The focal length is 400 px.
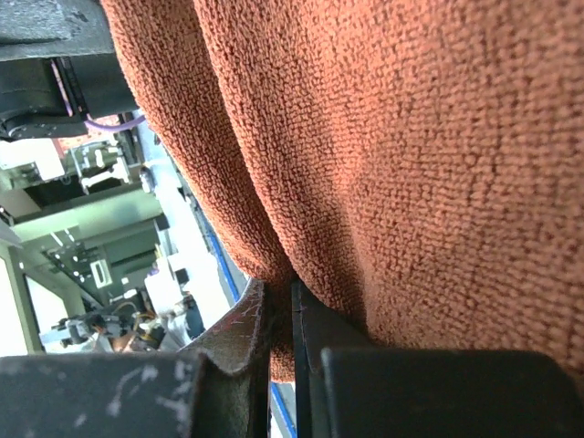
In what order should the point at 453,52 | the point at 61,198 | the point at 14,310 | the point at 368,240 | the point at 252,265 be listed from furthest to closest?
the point at 61,198, the point at 14,310, the point at 252,265, the point at 368,240, the point at 453,52

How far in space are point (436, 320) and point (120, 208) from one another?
4477 mm

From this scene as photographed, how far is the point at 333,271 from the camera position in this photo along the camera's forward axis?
0.110m

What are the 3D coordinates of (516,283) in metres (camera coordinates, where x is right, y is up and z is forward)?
(0.035, -0.010, 0.060)

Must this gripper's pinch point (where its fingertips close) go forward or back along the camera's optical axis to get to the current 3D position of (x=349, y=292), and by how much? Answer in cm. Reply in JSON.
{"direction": "back", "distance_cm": 3.9}

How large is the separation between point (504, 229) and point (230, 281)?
1.026 ft

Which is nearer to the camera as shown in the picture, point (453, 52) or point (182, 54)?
point (453, 52)

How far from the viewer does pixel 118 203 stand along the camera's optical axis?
13.587ft

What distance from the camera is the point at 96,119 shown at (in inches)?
15.29

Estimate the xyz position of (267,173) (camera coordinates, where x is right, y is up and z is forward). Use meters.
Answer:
(-0.006, 0.012, 0.103)

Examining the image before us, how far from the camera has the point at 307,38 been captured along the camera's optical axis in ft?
0.284

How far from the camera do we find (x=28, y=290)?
3974 mm

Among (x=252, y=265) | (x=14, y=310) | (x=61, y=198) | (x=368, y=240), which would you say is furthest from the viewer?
(x=61, y=198)

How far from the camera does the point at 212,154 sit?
4.43 inches

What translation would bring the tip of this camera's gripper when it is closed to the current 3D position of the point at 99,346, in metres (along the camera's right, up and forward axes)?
(-0.485, -0.299, 0.845)

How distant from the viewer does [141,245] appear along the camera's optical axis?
430.1 cm

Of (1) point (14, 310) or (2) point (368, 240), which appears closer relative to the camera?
(2) point (368, 240)

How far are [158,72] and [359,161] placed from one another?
0.195 feet

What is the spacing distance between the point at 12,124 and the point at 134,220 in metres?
4.184

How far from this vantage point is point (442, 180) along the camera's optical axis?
67mm

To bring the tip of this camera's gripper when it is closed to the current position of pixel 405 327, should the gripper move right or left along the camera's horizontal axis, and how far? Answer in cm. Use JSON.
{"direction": "right", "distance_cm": 2.6}

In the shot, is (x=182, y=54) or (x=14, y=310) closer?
(x=182, y=54)

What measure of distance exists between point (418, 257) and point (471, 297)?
0.013 meters

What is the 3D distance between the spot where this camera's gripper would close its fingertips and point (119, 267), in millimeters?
4563

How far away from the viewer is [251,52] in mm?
93

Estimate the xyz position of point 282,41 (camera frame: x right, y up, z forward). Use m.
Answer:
(-0.002, 0.040, 0.090)

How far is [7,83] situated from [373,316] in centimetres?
35.6
